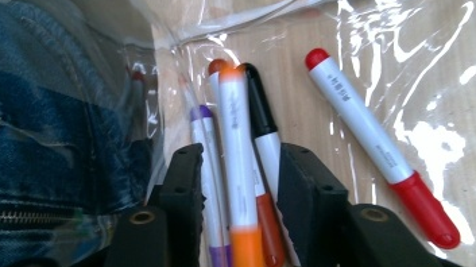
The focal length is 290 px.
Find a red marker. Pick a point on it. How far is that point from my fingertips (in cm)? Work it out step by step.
Where the fingertips would meet: pixel (239, 164), depth ~ 11.2 cm
Red marker: pixel (378, 139), depth ~ 16.6 cm
Forward = object depth - fingertip depth = 16.6 - 11.2 = 5.4 cm
Right of the fingertips ~ 8.3 cm
Down from the fingertips ~ -1.1 cm
Total distance = sqrt(forward**2 + right**2 + down**2) = sqrt(5.4**2 + 8.3**2 + (-1.1)**2) = 10.0 cm
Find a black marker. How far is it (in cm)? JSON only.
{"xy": [262, 120], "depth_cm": 17.5}
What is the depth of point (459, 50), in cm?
17.2
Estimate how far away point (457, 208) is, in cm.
17.1
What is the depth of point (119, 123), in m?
0.241
